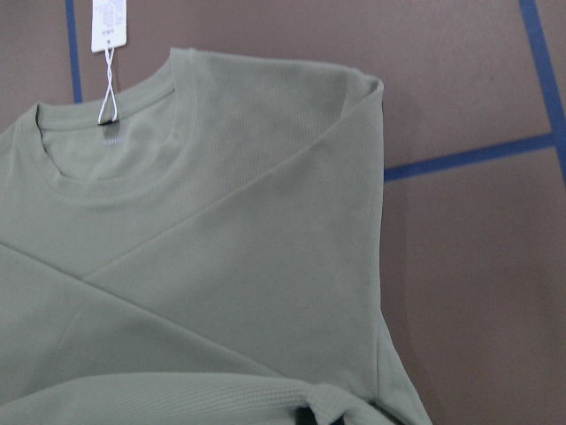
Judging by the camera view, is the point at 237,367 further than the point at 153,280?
No

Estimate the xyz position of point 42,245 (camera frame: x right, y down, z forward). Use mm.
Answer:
(-234, 33, 395)

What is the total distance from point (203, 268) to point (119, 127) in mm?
160

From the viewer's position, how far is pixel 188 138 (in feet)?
1.17

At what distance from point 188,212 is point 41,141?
0.613 feet

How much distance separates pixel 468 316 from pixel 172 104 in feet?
0.97

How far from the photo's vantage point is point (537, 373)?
268 mm

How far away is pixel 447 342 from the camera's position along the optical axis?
11.24 inches

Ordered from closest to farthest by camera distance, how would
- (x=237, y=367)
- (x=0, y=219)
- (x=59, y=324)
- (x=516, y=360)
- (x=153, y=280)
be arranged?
(x=516, y=360) → (x=237, y=367) → (x=153, y=280) → (x=59, y=324) → (x=0, y=219)

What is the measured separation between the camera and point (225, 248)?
33.6 centimetres

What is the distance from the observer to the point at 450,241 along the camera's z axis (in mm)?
291

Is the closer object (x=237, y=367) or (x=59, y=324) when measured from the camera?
(x=237, y=367)

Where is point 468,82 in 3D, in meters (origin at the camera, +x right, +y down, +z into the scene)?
(0.134, -0.094, 0.298)

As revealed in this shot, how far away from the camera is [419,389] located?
0.29 m

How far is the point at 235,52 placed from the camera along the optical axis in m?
0.36

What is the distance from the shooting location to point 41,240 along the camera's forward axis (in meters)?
0.40

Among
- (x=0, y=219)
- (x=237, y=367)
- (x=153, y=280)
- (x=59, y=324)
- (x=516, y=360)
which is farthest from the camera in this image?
(x=0, y=219)

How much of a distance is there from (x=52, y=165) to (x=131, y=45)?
0.14 metres

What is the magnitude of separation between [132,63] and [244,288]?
0.784ft

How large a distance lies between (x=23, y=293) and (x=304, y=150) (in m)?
0.31

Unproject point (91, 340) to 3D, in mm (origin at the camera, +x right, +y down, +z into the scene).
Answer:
(-174, 116, 368)

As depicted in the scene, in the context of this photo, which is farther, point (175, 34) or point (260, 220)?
point (175, 34)

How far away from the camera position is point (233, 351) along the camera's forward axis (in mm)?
326
